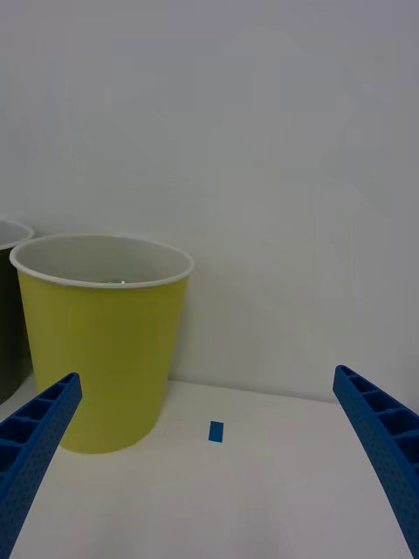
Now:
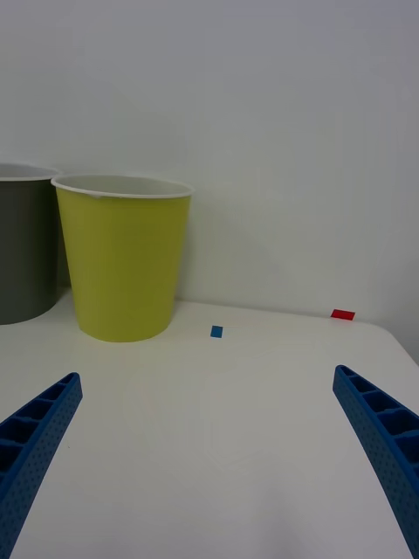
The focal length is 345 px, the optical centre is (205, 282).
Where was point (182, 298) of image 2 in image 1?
[175, 378]
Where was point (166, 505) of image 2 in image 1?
out of view
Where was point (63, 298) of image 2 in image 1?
[31, 378]
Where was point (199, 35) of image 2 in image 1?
[204, 79]
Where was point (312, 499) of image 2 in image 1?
out of view
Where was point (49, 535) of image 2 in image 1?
out of view
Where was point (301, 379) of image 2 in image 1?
[326, 514]
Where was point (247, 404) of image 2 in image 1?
out of view
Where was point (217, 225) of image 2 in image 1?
[219, 296]
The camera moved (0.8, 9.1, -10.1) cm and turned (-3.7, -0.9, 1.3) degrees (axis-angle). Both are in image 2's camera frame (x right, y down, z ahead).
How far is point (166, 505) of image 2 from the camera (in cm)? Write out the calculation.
Same point in image 1: out of view, so can't triangulate
Depth by eye ~ 30.3 cm
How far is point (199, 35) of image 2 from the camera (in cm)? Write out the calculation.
Same point in image 1: (204, 79)
Lens distortion: too large to triangulate
Depth by eye ~ 51.8 cm
